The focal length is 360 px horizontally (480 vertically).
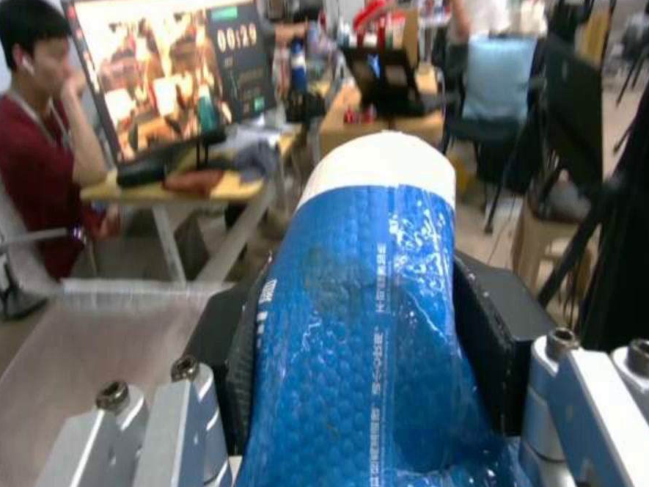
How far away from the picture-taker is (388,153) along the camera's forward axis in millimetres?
112

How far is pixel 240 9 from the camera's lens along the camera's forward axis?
1.300 meters

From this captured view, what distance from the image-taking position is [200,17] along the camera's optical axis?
1219mm

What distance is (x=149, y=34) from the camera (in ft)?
3.683

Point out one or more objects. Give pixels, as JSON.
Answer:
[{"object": "cup", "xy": [371, 335]}]

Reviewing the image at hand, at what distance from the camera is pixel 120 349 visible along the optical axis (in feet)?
1.022

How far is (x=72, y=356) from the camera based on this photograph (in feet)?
1.025

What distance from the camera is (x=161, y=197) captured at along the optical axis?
124.9 cm

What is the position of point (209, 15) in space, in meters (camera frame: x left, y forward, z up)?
(0.397, 1.235, 0.592)

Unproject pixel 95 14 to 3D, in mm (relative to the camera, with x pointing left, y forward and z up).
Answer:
(658, 1026, 495)

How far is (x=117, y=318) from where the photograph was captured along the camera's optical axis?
1.032 ft
